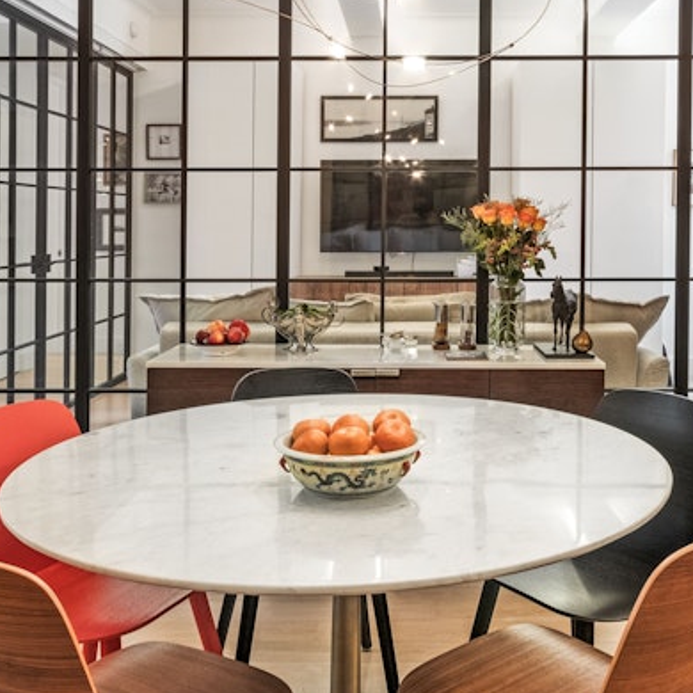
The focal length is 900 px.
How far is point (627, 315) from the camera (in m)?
3.808
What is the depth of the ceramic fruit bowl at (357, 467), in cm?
152.7
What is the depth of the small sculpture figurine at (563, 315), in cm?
356.4
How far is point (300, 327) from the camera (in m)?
3.562
